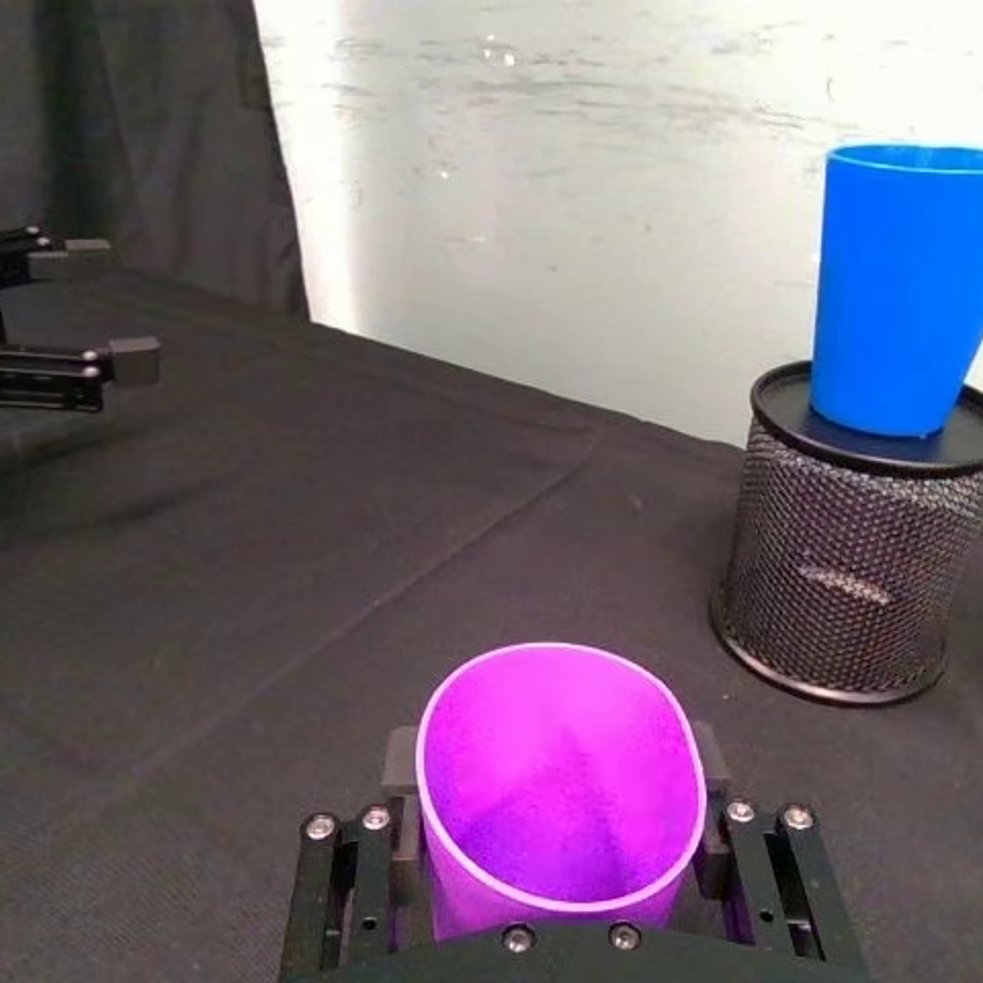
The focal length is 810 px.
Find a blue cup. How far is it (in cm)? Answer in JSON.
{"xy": [928, 224], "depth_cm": 22.0}
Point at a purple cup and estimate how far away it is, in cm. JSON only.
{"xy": [560, 773], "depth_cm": 16.8}
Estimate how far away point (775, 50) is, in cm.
62.8
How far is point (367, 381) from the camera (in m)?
0.55
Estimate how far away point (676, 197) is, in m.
0.72
